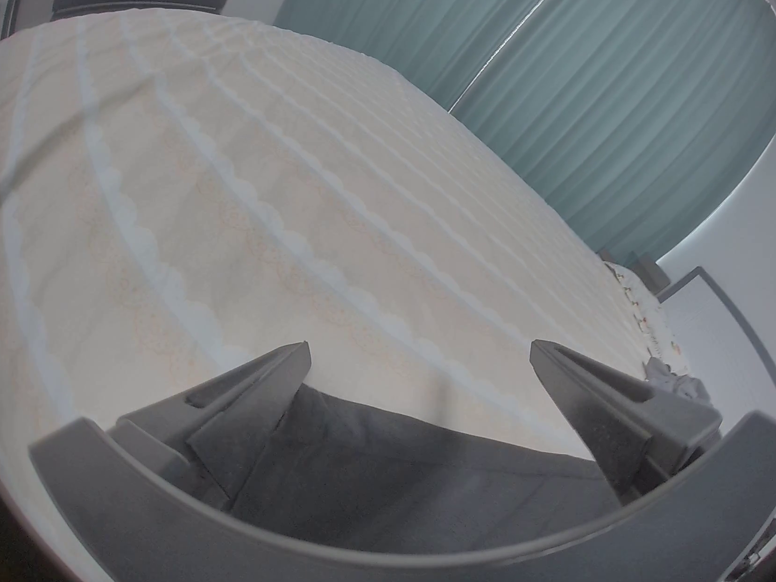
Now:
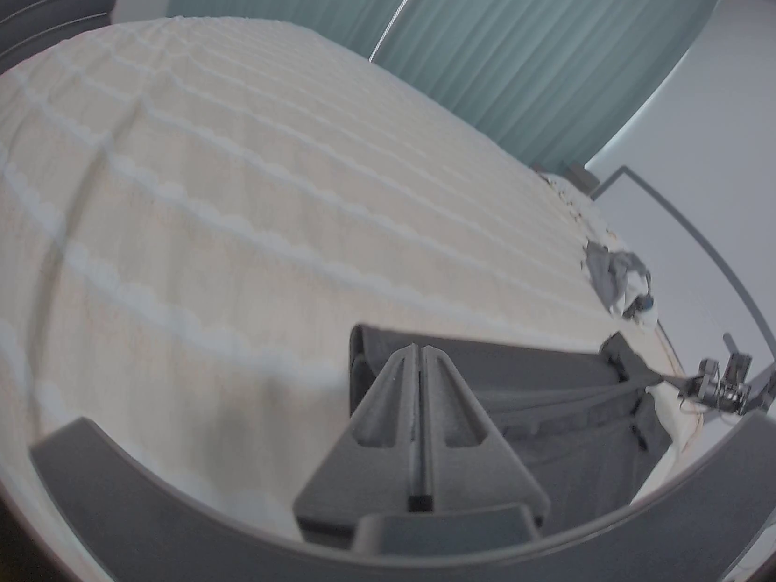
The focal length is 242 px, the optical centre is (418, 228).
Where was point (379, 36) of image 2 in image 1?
[463, 89]
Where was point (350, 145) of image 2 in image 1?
[370, 183]
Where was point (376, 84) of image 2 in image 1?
[444, 131]
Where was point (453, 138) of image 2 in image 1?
[516, 204]
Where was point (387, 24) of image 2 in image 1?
[472, 79]
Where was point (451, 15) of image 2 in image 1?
[537, 78]
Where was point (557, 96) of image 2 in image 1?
[638, 179]
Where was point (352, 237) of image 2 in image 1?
[289, 314]
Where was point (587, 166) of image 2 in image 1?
[659, 262]
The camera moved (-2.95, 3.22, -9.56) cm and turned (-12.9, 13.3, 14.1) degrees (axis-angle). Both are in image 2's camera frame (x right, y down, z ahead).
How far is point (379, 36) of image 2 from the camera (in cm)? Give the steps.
Same point in image 1: (463, 89)
Lens distortion: too large to triangulate
Estimated depth: about 116.5 cm
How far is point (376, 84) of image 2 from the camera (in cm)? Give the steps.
Same point in image 1: (444, 131)
Lens distortion: too large to triangulate
Estimated depth: about 66.3 cm
